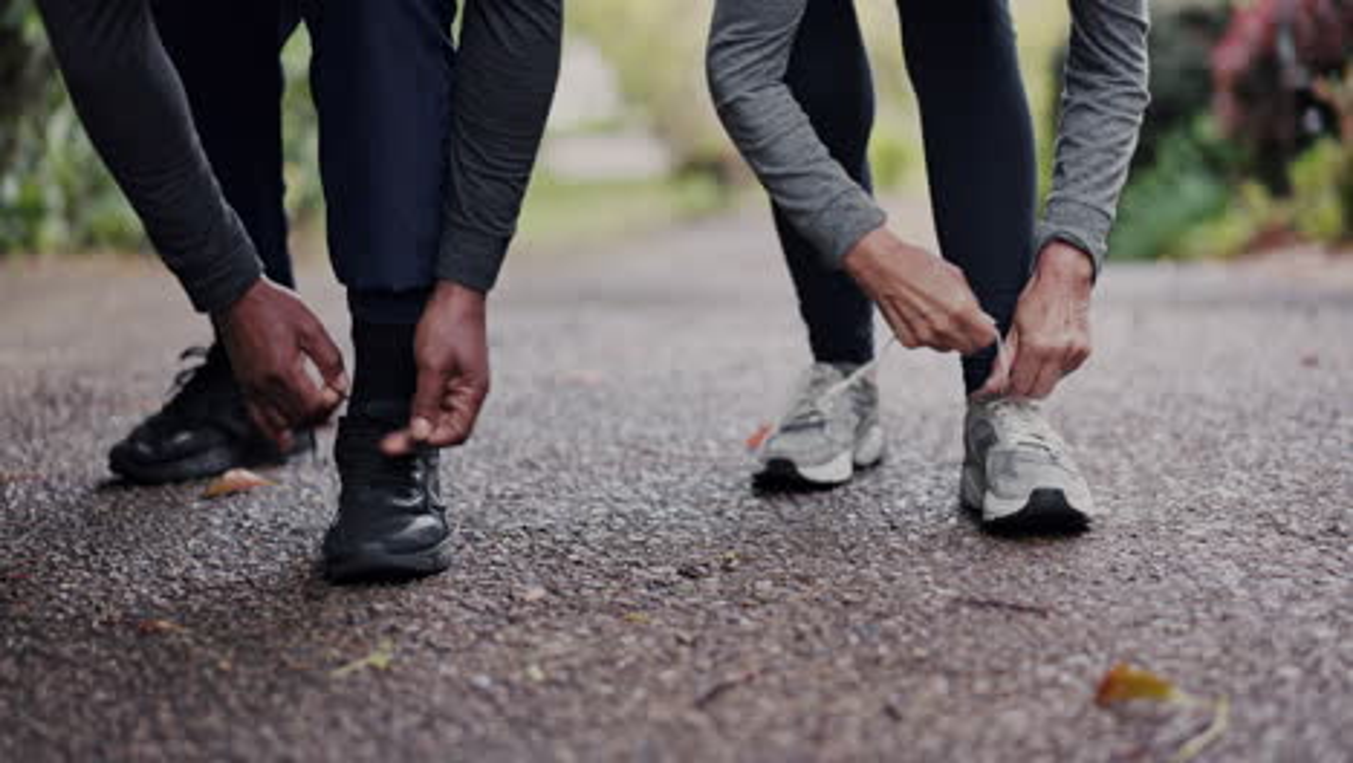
The vector from the black sneaker seen at (198, 429) to the shoelace seen at (819, 400) has a length of 0.8 m.
